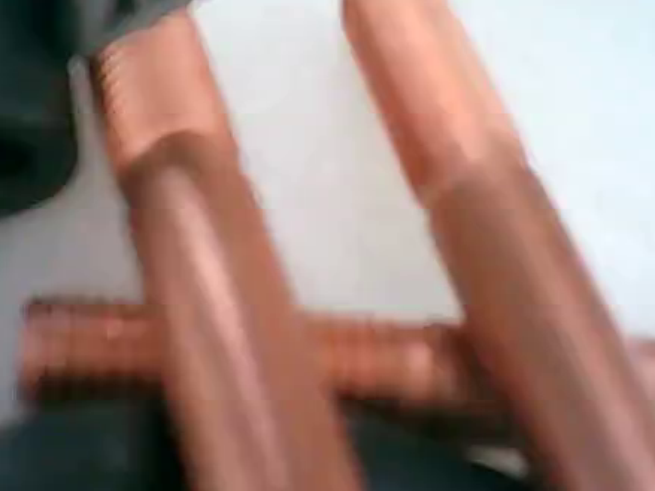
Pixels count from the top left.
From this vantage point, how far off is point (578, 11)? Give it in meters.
0.123 m
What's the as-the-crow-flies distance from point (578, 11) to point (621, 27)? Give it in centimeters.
0.8 cm
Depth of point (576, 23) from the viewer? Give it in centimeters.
12.4 cm
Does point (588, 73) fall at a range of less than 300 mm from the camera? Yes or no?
yes
